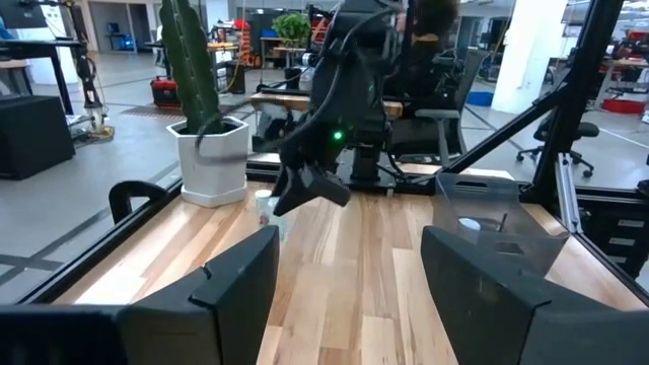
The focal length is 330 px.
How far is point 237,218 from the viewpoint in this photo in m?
0.584

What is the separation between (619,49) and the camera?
4.464 meters

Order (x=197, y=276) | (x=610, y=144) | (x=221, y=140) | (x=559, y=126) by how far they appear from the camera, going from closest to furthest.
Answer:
(x=197, y=276), (x=221, y=140), (x=559, y=126), (x=610, y=144)

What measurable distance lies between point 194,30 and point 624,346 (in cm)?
61.0

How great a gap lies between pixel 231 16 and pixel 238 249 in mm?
5222

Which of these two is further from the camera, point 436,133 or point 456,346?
point 436,133

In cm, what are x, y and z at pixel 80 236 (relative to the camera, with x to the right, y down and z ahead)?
(-147.2, 30.9, 194.4)

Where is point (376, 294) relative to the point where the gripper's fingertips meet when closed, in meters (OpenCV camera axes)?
(0.055, 0.123, 0.316)

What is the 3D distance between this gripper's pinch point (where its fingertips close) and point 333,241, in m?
0.429

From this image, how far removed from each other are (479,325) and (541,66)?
5.425 metres

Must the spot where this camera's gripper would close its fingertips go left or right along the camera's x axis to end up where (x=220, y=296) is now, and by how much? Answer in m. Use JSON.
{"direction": "left", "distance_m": 0.030}

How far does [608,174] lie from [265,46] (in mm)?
4342

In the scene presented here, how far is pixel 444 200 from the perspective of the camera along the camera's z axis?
52.5cm

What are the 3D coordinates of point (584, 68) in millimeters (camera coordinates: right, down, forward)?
(450, -204, 567)

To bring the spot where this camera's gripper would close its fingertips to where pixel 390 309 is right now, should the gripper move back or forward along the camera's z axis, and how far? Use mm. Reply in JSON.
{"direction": "forward", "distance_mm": 293}

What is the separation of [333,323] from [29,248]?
7.305 feet

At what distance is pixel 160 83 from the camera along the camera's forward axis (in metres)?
4.790

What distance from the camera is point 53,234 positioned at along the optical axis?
1957 mm

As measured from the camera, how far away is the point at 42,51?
329.1 centimetres

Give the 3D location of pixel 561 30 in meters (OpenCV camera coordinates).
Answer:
(3.065, -2.016, 4.242)

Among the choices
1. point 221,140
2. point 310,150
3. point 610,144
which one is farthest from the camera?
point 610,144

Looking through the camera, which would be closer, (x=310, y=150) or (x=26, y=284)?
(x=310, y=150)

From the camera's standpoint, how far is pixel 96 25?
4.681 meters

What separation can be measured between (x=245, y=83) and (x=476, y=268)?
5146mm

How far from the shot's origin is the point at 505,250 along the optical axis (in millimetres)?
427

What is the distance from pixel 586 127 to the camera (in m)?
3.265

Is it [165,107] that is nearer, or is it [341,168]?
[341,168]
